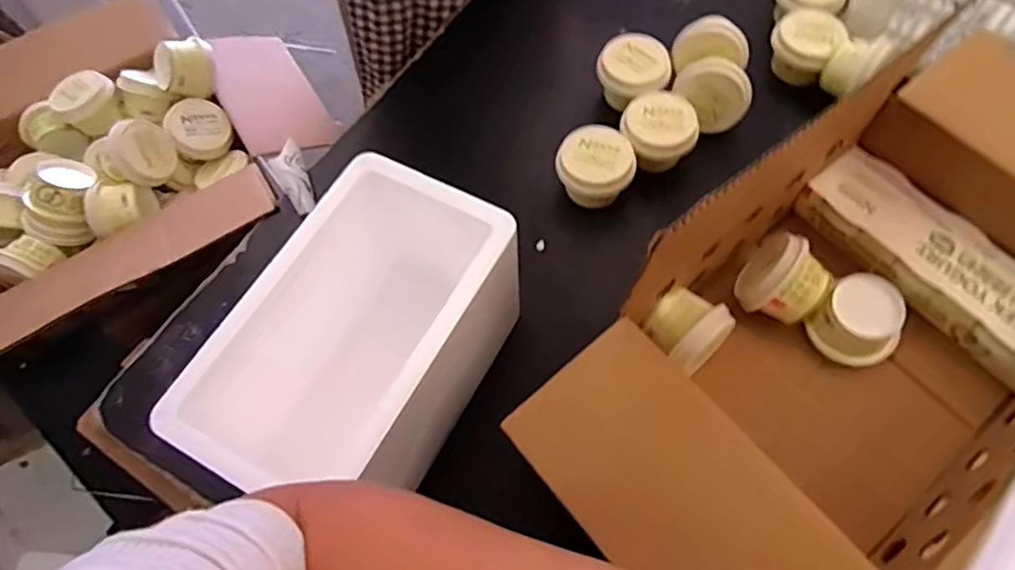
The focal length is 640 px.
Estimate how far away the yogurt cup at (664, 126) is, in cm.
75.5
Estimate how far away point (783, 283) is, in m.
0.604
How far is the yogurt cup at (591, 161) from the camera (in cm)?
73.4
